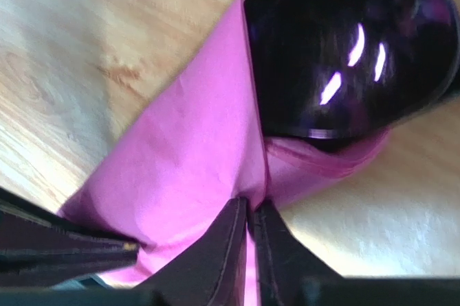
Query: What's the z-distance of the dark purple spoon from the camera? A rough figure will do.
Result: That's 9 cm.
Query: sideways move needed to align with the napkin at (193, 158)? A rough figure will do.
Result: About 2 cm to the left, I think.
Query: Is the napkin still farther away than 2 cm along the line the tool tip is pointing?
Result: No
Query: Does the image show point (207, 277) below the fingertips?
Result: Yes.
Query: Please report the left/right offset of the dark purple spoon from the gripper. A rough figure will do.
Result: Probably 2 cm to the right.
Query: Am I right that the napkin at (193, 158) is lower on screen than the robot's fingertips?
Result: No.
